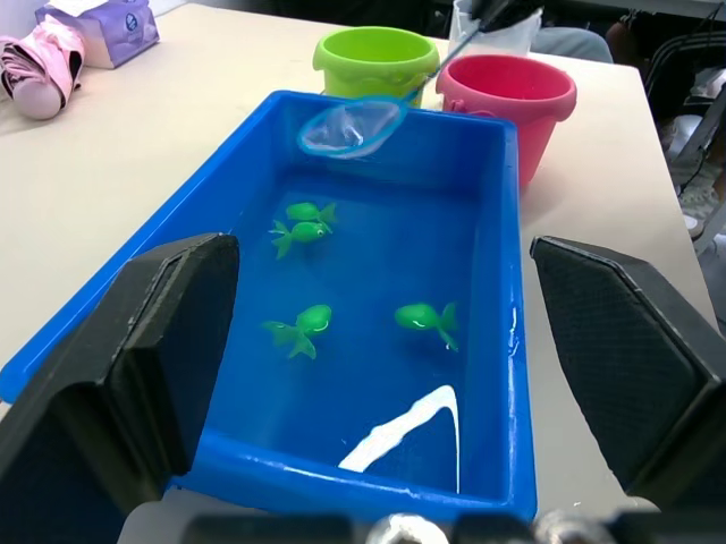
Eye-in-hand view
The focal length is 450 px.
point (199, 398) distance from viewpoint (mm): 72
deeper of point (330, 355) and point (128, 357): point (330, 355)
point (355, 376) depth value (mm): 220
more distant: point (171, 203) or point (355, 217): point (355, 217)
